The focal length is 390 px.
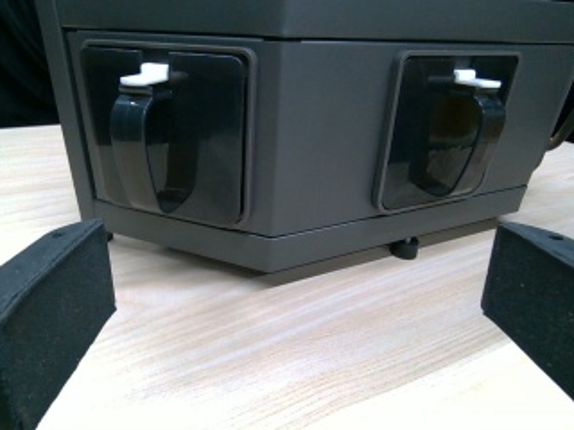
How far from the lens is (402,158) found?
0.703 feet

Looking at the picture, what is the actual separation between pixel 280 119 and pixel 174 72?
5.1 cm

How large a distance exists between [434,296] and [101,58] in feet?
0.692

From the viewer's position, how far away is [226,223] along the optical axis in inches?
7.69

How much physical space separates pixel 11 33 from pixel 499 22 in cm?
218.9

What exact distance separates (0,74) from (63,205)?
2.012m

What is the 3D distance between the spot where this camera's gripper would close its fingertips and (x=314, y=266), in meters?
0.129

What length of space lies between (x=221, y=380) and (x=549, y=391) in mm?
136

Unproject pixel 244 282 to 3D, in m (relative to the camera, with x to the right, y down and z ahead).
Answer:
(-0.024, 0.038, 0.219)

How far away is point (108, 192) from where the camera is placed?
0.212 m

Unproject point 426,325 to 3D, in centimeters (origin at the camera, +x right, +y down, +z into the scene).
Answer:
(6.9, 5.5, 19.9)

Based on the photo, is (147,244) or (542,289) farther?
(147,244)

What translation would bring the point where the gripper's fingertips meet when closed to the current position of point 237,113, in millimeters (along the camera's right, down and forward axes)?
(-24, -52, 55)

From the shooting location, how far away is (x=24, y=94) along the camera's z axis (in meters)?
1.850

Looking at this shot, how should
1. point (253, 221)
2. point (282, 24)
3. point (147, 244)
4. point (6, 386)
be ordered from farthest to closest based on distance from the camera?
point (147, 244)
point (253, 221)
point (282, 24)
point (6, 386)

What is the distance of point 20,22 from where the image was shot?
68.02 inches

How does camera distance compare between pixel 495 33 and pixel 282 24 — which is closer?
pixel 282 24

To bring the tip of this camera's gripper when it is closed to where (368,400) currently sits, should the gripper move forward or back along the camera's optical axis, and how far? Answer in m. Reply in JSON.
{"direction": "forward", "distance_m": 0.041}

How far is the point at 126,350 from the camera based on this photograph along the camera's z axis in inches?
6.55

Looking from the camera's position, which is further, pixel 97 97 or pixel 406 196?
pixel 406 196

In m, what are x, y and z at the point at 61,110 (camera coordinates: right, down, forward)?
(-0.124, -0.058, 0.206)

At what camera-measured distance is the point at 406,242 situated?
0.252 metres

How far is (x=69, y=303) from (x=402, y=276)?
0.650ft

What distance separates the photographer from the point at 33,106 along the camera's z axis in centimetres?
189.3

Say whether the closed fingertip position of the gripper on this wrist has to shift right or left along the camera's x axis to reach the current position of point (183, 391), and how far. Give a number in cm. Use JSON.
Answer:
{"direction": "left", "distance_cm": 4.3}

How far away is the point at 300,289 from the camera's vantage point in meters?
0.217

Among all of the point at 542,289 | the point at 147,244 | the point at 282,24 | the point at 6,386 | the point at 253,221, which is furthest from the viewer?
the point at 147,244
